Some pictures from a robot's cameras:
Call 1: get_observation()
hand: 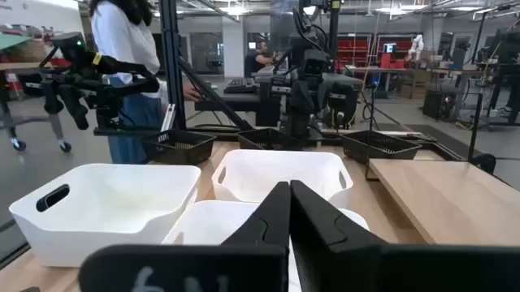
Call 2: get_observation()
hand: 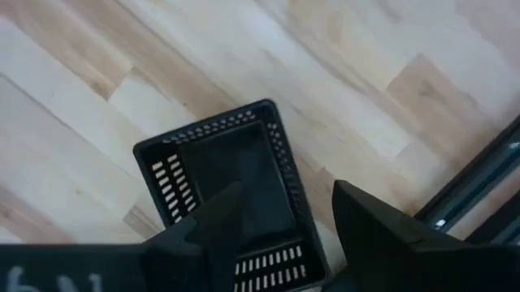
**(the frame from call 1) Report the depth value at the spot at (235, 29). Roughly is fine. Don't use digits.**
thirteen feet

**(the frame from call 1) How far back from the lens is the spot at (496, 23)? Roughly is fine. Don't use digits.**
eleven feet

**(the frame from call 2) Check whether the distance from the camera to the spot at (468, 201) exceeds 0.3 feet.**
yes

